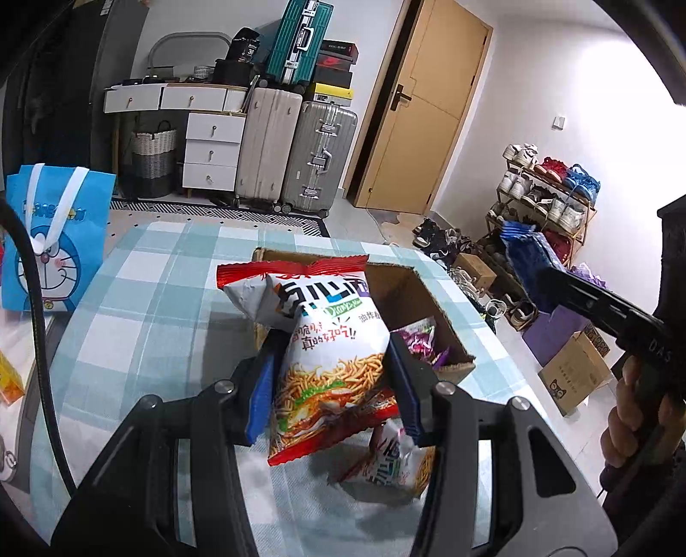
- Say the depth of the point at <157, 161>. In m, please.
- 1.34 meters.
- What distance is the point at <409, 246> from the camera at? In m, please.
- 1.91 meters.
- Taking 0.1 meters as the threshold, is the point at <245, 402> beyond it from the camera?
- No.
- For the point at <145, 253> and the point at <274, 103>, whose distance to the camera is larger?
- The point at <274, 103>.
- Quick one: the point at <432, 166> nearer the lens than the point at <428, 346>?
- No.
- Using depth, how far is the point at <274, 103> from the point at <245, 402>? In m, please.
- 1.67 meters.
